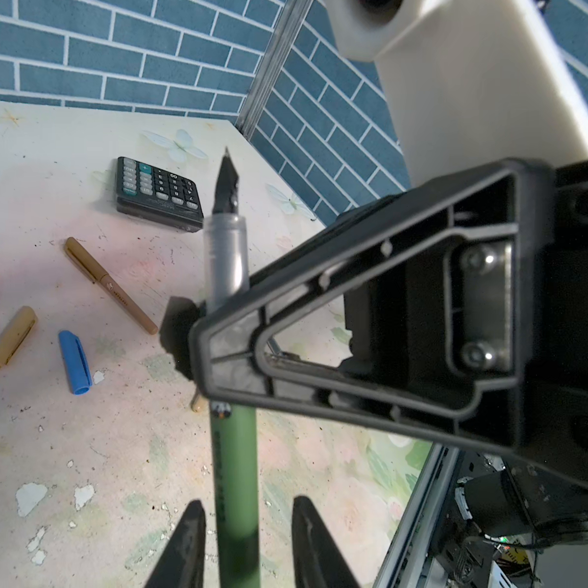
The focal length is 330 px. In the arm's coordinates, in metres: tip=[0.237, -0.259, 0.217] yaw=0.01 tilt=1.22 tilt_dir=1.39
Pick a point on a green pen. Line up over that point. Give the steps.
Green pen: pixel (234, 458)
Going straight down, the gripper lands at: (244, 512)
Gap right in the image ≈ -0.011 m
Gap up in the image ≈ 0.007 m
Image right, in the arm's axes = (cos(yaw), sin(yaw)) = (cos(0.01), sin(0.01)) = (1.000, 0.010)
Image up, in the arm's axes = (-sin(yaw), cos(yaw)) = (-0.010, 1.000)
Move = gap right × image right + gap up × image up = -0.011 × (1.000, 0.010) + 0.007 × (-0.010, 1.000) = (-0.011, 0.007) m
New position = tip + move = (0.237, -0.259) + (-0.011, 0.007) = (0.226, -0.252) m
Distance to move = √((-0.011)² + 0.007²) = 0.013 m
Lined up before moving (within 0.02 m)? 0.013 < 0.02, so yes
